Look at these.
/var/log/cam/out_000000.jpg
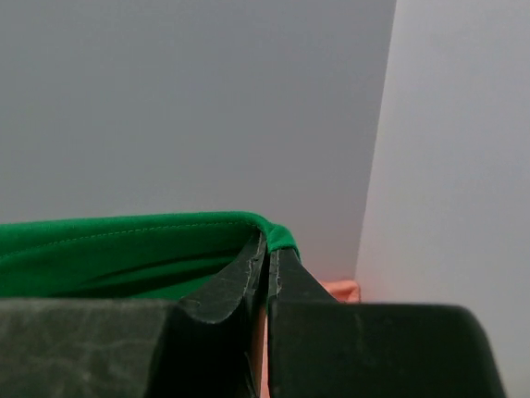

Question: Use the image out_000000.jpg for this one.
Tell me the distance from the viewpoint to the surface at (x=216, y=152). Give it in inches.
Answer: 28.1

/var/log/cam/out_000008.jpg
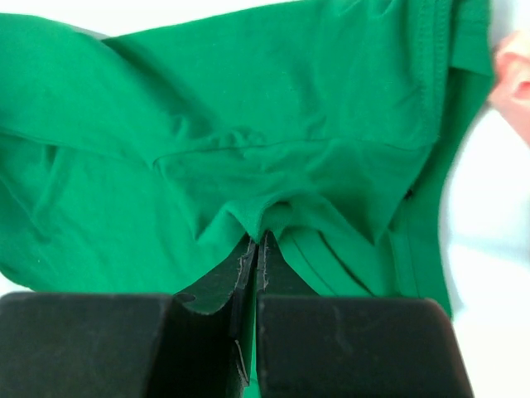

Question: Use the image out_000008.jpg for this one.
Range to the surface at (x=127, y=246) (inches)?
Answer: 11.8

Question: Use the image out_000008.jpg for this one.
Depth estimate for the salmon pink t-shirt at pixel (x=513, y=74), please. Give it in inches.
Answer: 5.4

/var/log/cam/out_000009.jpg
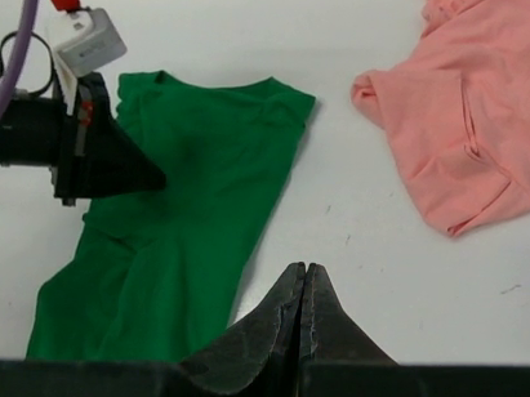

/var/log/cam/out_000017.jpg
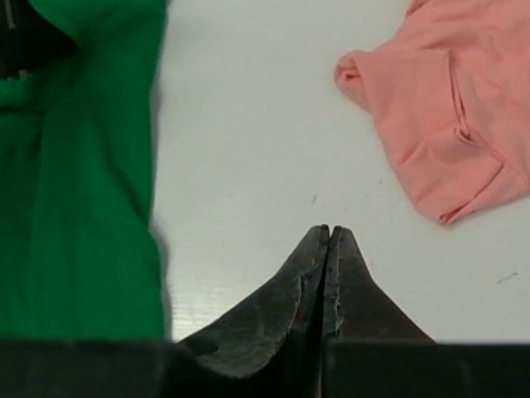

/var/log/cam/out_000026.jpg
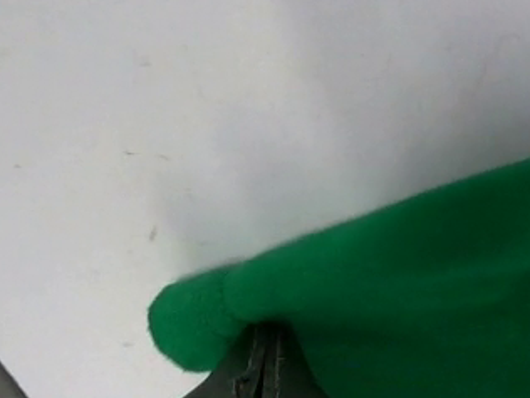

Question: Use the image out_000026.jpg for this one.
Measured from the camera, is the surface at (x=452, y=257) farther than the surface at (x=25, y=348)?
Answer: no

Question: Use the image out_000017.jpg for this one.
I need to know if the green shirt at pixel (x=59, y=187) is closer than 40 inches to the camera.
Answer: yes

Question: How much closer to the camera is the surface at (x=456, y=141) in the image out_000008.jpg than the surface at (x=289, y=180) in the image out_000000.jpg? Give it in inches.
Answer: 23.2

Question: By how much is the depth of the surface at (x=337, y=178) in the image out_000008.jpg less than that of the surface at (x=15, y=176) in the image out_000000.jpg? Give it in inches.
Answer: 20.4

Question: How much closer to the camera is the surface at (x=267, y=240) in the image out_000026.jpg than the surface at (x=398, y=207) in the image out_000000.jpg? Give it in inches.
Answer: 19.5

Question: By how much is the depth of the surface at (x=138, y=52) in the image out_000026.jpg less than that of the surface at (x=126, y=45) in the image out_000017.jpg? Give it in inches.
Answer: 19.1

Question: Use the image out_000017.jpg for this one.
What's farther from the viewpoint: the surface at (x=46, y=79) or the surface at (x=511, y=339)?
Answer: surface at (x=46, y=79)

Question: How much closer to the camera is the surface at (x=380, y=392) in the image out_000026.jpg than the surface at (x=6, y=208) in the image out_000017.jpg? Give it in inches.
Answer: 17.3

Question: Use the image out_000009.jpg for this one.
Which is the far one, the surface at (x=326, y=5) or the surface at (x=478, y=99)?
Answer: surface at (x=326, y=5)

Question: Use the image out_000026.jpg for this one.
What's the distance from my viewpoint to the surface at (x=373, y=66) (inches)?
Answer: 4.4

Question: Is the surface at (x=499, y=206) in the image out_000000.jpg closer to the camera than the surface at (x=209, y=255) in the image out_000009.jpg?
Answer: yes

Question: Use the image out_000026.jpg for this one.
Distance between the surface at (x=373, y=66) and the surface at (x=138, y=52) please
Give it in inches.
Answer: 1.7

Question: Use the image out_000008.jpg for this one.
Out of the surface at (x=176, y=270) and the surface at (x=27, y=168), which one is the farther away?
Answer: surface at (x=27, y=168)

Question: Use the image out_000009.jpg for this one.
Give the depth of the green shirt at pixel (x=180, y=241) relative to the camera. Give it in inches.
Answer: 19.7

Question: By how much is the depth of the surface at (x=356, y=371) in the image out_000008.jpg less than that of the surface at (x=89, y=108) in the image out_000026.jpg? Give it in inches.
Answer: 4.2

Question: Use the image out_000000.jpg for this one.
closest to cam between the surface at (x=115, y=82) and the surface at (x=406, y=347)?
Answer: surface at (x=406, y=347)

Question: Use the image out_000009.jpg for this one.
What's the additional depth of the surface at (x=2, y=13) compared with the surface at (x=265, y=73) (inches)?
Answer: 5.3

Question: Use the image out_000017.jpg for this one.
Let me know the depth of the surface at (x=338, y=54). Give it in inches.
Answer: 22.7

